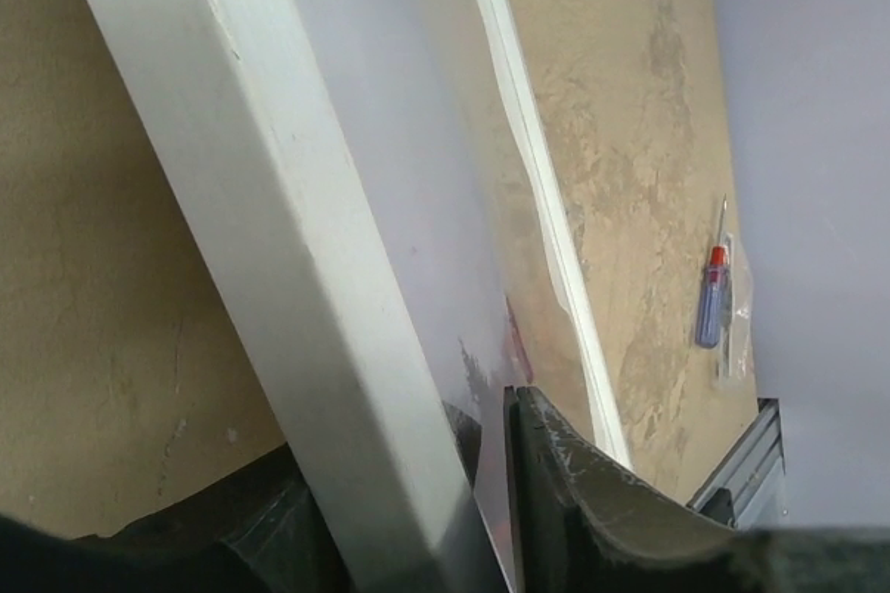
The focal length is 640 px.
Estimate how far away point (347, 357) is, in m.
0.09
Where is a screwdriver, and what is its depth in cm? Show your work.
Pixel: (715, 272)
Edge pixels: (706, 347), (724, 196)
Size in pixels = √((724 − 706)² + (347 − 196)²) = 152 px
Real size ≈ 15.6 cm
Distance = focal length × real size ÷ size in pixels = 640 × 15.6 ÷ 152 = 65.7 cm
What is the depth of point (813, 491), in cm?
77.0
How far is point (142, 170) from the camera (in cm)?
22.3
